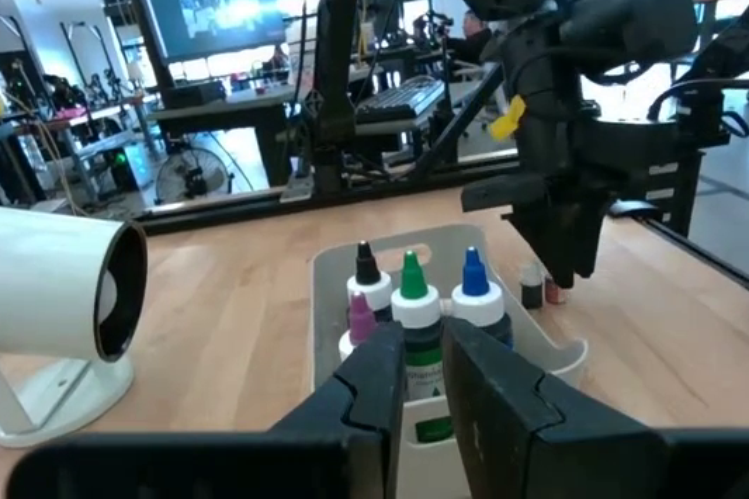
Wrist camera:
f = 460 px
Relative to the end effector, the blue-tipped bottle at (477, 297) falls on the right.
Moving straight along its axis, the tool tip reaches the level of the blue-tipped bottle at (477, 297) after 12.5 cm.
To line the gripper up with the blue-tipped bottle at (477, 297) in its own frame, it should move 4.4 cm to the right and 5.1 cm down.
